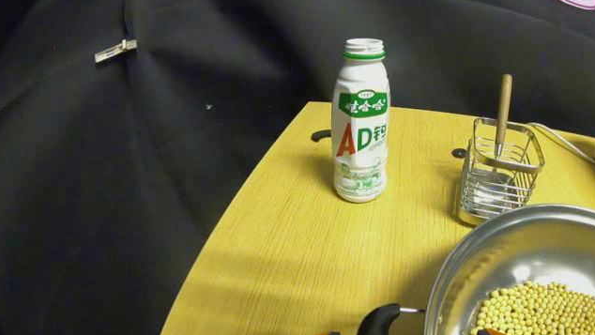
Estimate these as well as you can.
What's the range from the camera to the spot at pixel x=450, y=209 in inches?
Answer:
11.9
Which is closest to the camera between the bean-filled pot and the spot at pixel x=167, y=303? Not visible? Then just say "can't see it".
Answer:
bean-filled pot
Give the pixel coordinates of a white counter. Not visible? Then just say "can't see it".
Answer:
can't see it
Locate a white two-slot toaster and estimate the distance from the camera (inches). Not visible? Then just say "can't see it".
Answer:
can't see it
